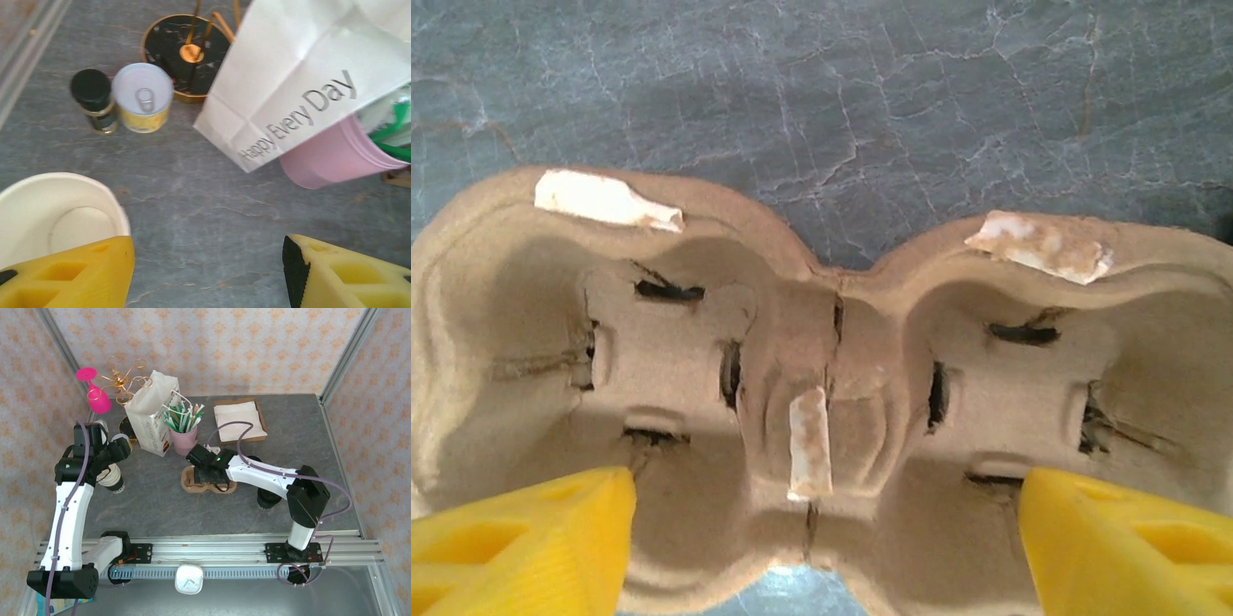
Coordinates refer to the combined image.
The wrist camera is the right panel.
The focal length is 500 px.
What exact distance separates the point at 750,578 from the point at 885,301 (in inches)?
2.89

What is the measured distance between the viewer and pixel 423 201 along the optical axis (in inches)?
7.51

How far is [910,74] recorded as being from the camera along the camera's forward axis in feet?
0.571

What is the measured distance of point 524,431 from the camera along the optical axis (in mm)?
147

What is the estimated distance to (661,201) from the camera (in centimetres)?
11.4

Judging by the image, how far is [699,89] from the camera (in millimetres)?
180

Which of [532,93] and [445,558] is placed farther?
[532,93]

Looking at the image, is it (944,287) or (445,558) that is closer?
(445,558)

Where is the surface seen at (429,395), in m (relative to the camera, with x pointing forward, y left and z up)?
(0.122, 0.097, -0.022)

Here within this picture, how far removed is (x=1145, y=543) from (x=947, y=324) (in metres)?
0.089

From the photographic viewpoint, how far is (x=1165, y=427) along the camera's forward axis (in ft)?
0.414

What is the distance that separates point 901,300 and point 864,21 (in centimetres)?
11.3

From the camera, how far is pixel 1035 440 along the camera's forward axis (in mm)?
152

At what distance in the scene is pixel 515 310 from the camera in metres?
0.137

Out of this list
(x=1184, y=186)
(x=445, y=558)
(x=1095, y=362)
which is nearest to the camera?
(x=445, y=558)

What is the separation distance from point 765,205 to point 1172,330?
129 millimetres

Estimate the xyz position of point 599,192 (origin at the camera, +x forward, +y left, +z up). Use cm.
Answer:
(11.3, 5.2, 2.5)
